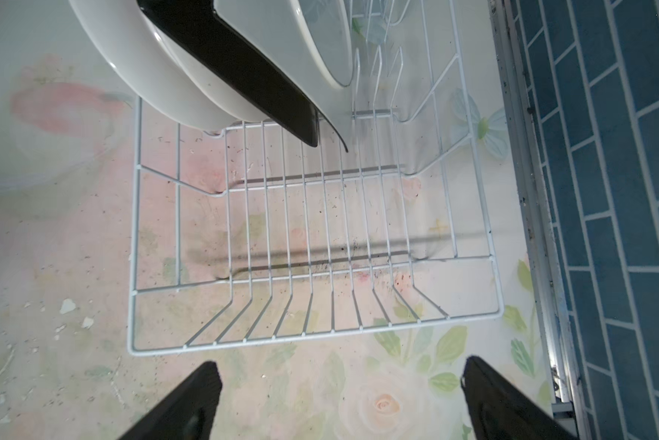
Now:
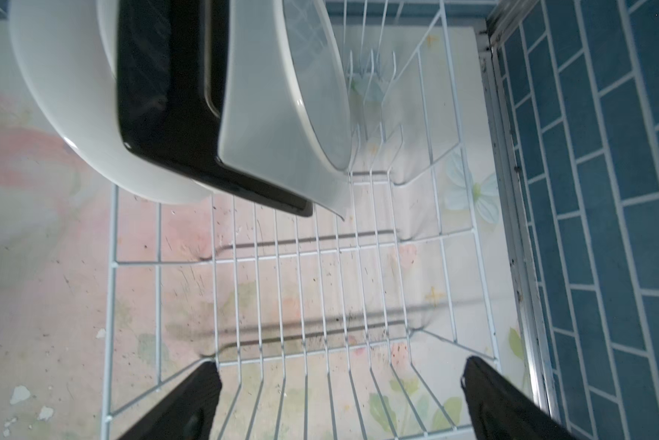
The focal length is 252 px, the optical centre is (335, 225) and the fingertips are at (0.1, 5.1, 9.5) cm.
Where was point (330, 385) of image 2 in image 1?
[334, 307]
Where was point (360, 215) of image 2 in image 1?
[364, 152]
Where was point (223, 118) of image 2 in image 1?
out of view
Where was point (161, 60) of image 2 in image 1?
out of view
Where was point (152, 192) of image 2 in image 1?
[169, 110]
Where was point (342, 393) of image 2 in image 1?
[347, 317]
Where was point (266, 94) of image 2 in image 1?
out of view
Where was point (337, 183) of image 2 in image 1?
[337, 97]
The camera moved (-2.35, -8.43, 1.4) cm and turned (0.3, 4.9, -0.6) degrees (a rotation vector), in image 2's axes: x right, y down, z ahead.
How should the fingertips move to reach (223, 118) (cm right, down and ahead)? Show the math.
Same point in image 1: out of view, so can't triangulate
Depth by eye: about 12.2 cm
Right of the camera: about -5.4 cm
Down from the camera: about -4.8 cm
From the fingertips = (right, down, depth) - fingertips = (-5.4, -4.8, 12.2) - (0.1, 5.1, 9.5) = (-5.5, -9.9, 2.7) cm
Is that point where the fingertips would close? no
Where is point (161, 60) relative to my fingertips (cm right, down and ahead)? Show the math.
Same point in image 1: out of view, so can't triangulate
Depth by eye: about 13.7 cm
Right of the camera: about -9.5 cm
Down from the camera: about -8.4 cm
From the fingertips = (right, down, depth) - fingertips = (-9.5, -8.4, 13.7) - (0.1, 5.1, 9.5) = (-9.6, -13.5, 4.2) cm
Is that point where the fingertips would close? no
